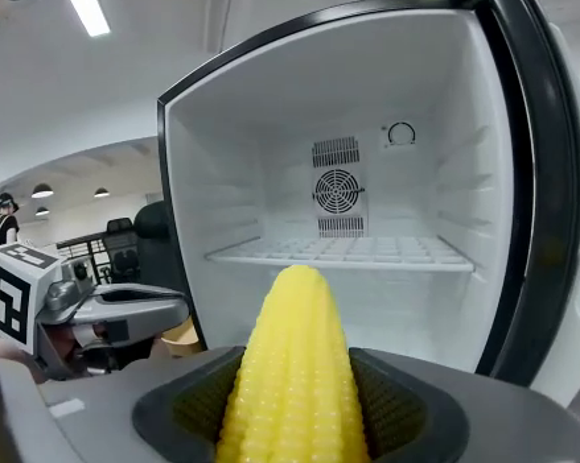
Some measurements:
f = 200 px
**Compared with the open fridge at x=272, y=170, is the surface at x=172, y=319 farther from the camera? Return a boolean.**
False

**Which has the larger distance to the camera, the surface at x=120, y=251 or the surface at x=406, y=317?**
The surface at x=120, y=251

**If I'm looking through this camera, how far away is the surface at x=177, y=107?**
About 25.7cm

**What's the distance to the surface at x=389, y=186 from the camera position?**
About 33.6cm

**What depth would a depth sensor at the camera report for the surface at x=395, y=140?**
About 31.8cm

